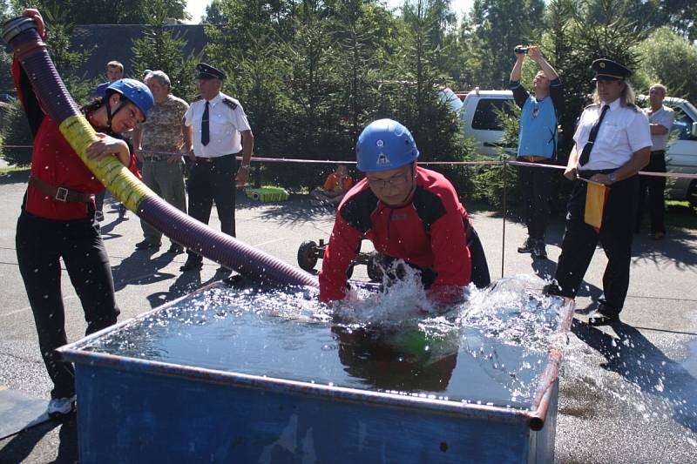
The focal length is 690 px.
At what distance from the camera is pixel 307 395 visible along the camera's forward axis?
2508 millimetres

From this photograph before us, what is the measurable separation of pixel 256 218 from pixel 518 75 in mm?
5094

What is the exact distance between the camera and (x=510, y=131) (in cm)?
1158

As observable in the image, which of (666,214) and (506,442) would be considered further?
(666,214)

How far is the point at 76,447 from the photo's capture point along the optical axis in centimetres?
379

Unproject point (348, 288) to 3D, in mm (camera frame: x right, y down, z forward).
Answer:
(-2, 324, 3971)

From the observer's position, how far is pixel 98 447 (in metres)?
2.91

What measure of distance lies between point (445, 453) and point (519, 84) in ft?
23.5

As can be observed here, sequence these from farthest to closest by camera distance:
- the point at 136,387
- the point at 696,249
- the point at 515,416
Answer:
the point at 696,249 → the point at 136,387 → the point at 515,416

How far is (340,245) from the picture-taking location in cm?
374

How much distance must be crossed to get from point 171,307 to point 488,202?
10.0 meters

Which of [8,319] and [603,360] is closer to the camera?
[603,360]

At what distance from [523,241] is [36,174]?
6971 millimetres

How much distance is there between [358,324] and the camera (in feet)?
11.9

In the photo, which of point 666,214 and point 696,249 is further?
point 666,214

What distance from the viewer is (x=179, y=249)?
28.8 ft

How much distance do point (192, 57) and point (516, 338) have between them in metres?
15.5

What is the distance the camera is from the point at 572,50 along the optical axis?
10914 millimetres

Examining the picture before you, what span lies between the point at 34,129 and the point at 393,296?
2.40 metres

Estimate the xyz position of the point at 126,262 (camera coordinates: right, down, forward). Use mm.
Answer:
(-2645, 364, 8273)

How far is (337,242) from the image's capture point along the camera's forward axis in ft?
12.3

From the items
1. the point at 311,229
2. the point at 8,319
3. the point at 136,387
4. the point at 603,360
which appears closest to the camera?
the point at 136,387

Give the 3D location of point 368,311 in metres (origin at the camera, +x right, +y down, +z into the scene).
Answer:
(0.11, 0.43, 3.73)
